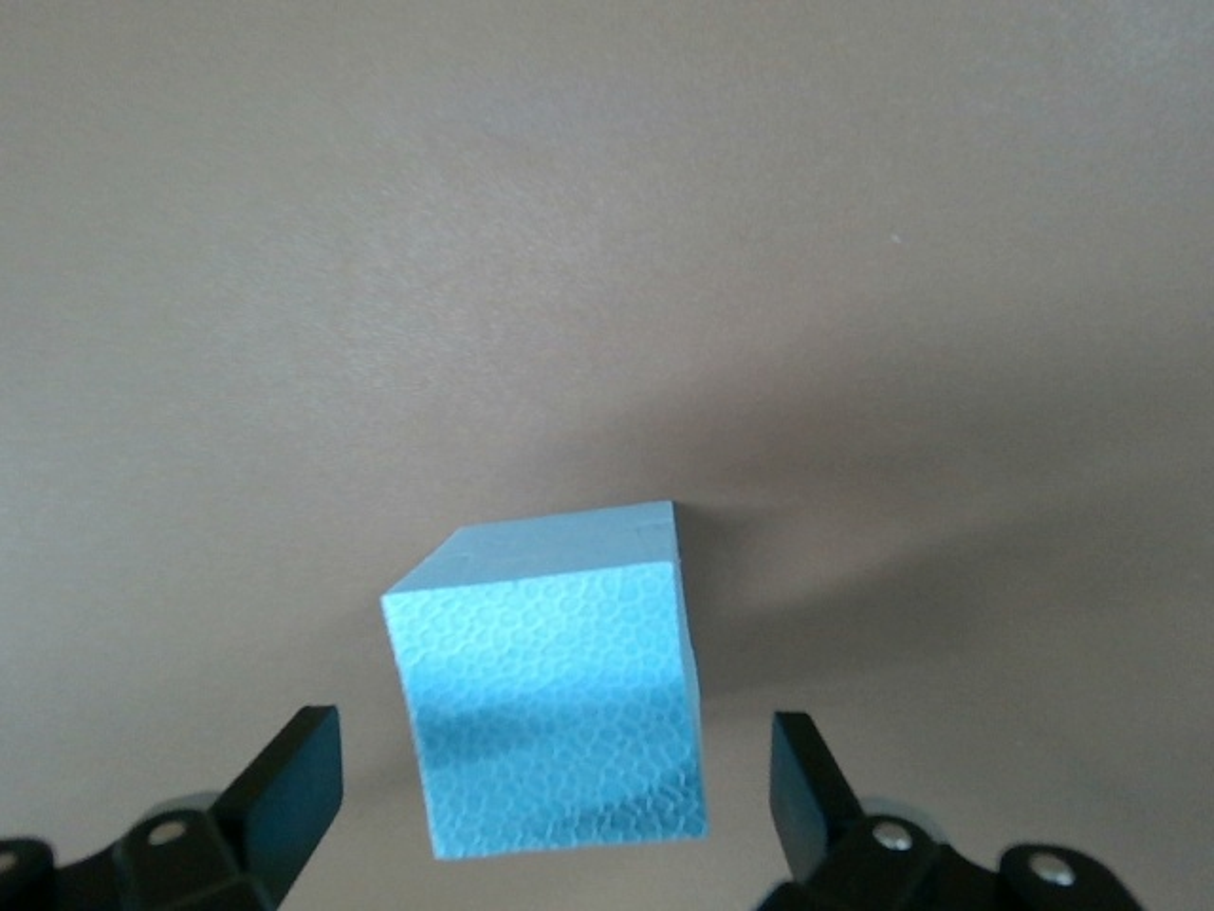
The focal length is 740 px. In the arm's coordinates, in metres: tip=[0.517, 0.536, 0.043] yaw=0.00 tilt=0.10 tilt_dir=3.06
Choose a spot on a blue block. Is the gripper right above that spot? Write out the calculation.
Blue block: pixel (552, 693)
Where the gripper would land: (563, 725)
Offset right in the picture ~ 0.002 m
Offset up in the picture ~ 0.018 m
Picture right, in the arm's axes = (cos(yaw), sin(yaw)) = (cos(0.00), sin(0.00)) = (1.000, 0.000)
Picture up, in the arm's axes = (-sin(yaw), cos(yaw)) = (0.000, 1.000)
Move = offset right * picture right + offset up * picture up = 0.002 * (1.000, 0.000) + 0.018 * (0.000, 1.000) = (0.002, 0.018) m
New position = tip + move = (0.517, 0.536) + (0.002, 0.018) = (0.519, 0.554) m
Length of the move = sqrt(0.002**2 + 0.018**2) = 0.018 m
Lined up (within 0.02 m)? 0.018 < 0.02, so yes
